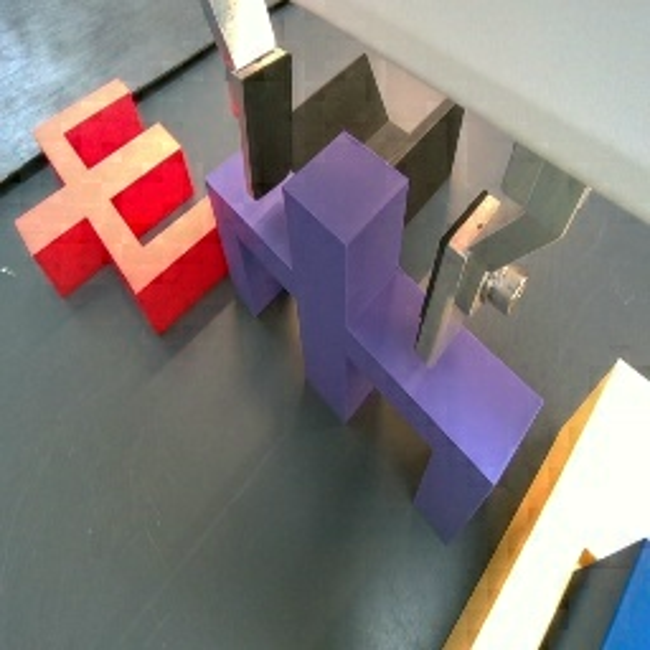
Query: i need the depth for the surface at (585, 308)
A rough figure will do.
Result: About 23 centimetres
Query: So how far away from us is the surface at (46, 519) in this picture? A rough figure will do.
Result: About 19 centimetres
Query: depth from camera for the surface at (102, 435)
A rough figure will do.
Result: About 21 centimetres
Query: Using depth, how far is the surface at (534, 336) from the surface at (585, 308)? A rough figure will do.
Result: About 4 centimetres
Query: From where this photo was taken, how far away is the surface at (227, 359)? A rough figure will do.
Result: About 22 centimetres
